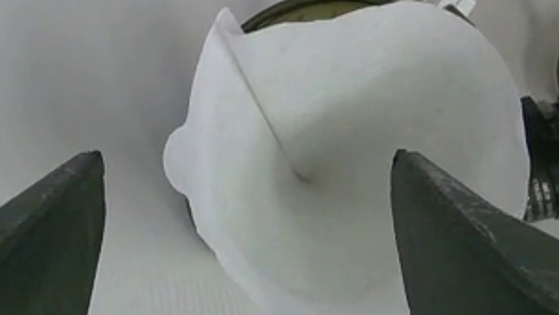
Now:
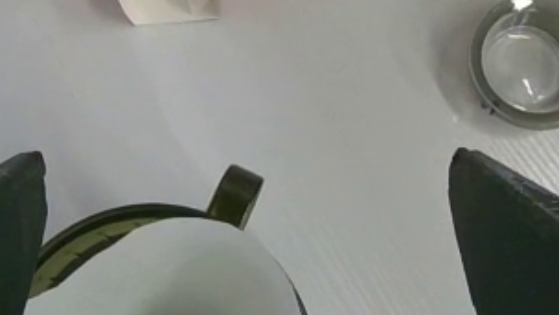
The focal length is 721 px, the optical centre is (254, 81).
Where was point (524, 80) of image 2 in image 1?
out of view
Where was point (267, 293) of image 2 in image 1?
[479, 110]
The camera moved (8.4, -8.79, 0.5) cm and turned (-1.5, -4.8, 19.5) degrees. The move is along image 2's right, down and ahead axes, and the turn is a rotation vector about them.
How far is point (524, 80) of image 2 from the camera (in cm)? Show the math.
Match in image 1: out of view, so can't triangulate
Depth ≈ 44.6 cm
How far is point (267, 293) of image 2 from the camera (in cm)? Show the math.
Match in image 1: (479, 110)
Lens distortion: small
With the camera's turn undone = (479, 110) rotated by (1.5, 4.8, -19.5) degrees = (540, 3)
Shift in y = 3 - 293 = -290 px
Pixels from centre = 3 - 81 = -78 px
Depth = (focal length × move down - pixels from centre × move ahead) / shift = (721 × (-8.79) - (-78) × 0.5) / (-290) = (-6337.59 - (-39)) / (-290) = -6298.59 / (-290) = 21.7 cm
